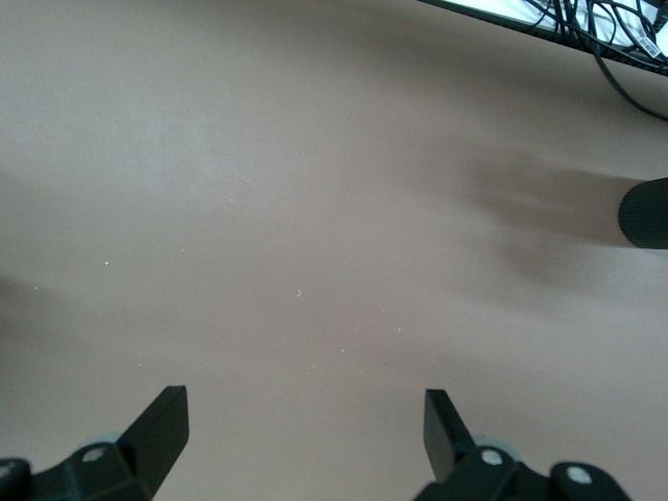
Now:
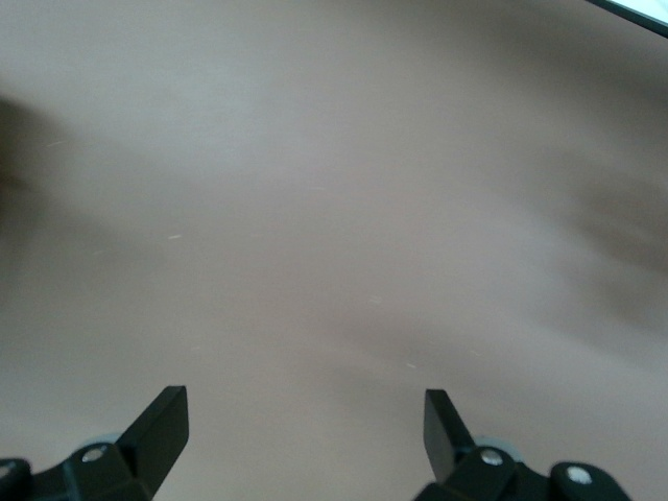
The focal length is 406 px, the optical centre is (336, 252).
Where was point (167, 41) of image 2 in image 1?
[80, 88]
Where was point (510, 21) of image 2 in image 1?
[382, 33]
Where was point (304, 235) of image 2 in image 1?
[227, 245]
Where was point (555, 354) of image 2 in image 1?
[474, 322]
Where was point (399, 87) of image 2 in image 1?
[293, 101]
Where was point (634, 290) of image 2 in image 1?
[533, 253]
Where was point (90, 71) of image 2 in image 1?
[12, 123]
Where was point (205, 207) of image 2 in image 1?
[133, 232]
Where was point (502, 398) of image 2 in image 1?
[433, 370]
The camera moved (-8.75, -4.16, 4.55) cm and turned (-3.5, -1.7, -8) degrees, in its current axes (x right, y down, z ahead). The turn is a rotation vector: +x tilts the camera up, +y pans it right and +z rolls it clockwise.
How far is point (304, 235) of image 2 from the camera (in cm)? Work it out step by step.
Match in image 1: (227, 245)
Lens distortion: small
Corrected for the turn = (227, 245) rotated by (3.5, 1.7, 8) degrees = (243, 206)
Disparity in x = 243 - 304 = -61 px
Pixels from centre = 243 - 336 = -93 px
Depth = (focal length * move right - pixels from centre * move ahead) / disparity = (406 * (-8.75) - (-93) * 4.55) / (-61) = (-3552.5 - (-423.15)) / (-61) = -3129.35 / (-61) = 51.3 cm
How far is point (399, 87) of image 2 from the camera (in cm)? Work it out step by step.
Match in image 1: (293, 101)
Lens distortion: small
Corrected for the turn = (293, 101) rotated by (3.5, 1.7, 8) degrees = (328, 69)
Disparity in x = 328 - 399 = -71 px
Pixels from centre = 328 - 336 = -8 px
Depth = (focal length * move right - pixels from centre * move ahead) / disparity = (406 * (-8.75) - (-8) * 4.55) / (-71) = (-3552.5 - (-36.4)) / (-71) = -3516.1 / (-71) = 49.5 cm
